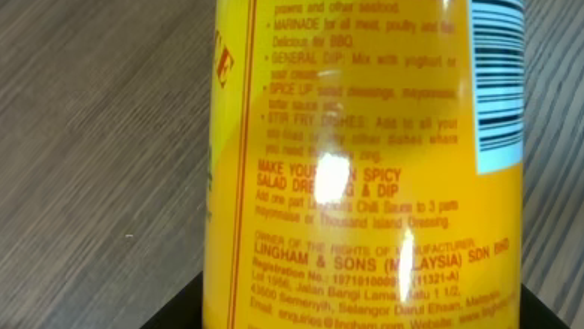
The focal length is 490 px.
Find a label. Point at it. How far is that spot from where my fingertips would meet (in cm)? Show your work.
Where the fingertips would meet: pixel (348, 293), depth ≈ 9.5 cm
Label: pixel (363, 208), depth ≈ 5.5 cm
Forward = object depth − fingertip depth = 5.5 − 9.5 = -4.0 cm
Right of the fingertips ≈ 0.2 cm
Down from the fingertips ≈ -2.4 cm
Straight-line distance = √(forward² + right² + down²) = √((-4.0)² + 0.2² + (-2.4)²) = 4.7 cm
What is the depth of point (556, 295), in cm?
27.7
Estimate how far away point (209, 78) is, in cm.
30.4
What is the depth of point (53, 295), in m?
0.256
